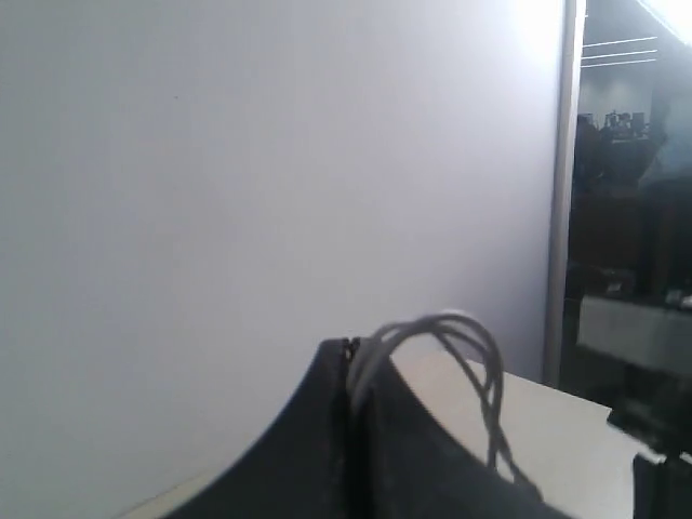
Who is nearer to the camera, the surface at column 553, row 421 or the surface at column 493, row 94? the surface at column 553, row 421
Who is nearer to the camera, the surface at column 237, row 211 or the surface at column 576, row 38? the surface at column 237, row 211
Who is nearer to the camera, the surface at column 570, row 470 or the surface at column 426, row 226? the surface at column 570, row 470
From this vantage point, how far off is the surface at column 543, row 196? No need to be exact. 1337 millimetres
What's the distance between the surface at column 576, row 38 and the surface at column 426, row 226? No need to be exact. 622 millimetres
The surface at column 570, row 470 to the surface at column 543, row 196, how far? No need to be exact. 757 millimetres
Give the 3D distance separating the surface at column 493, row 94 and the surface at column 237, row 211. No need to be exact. 645 millimetres
